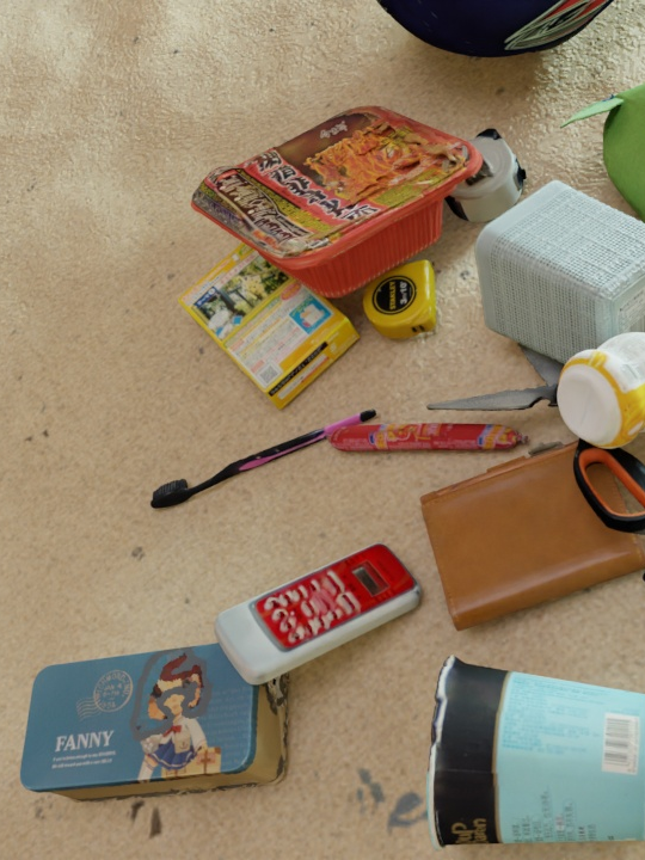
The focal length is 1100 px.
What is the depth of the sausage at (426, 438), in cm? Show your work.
Edges: (328, 437), (525, 437)
Physical size across the view ≈ 14.2 cm
Apparent size = 525 - 328 = 197 px
Depth = focal length * physical size / apparent size = 1100 * 14.2 / 197 = 79.3 cm
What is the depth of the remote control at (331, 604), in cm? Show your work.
Edges: (225, 654), (409, 570)
Physical size across the view ≈ 13.2 cm
Apparent size = sqrt((409 - 225)^2 + (654 - 570)^2) = 202 px
Depth = focal length * physical size / apparent size = 1100 * 13.2 / 202 = 71.9 cm
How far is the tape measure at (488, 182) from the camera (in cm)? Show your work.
Edges: (497, 130), (459, 217)
Physical size across the view ≈ 7.6 cm
Apparent size = sqrt((497 - 459)^2 + (217 - 130)^2) = 95 px
Depth = focal length * physical size / apparent size = 1100 * 7.6 / 95 = 88.0 cm
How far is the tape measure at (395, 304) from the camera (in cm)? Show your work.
Edges: (408, 262), (407, 338)
Physical size across the view ≈ 5.9 cm
Apparent size = sqrt((408 - 407)^2 + (338 - 262)^2) = 76 px
Depth = focal length * physical size / apparent size = 1100 * 5.9 / 76 = 85.4 cm
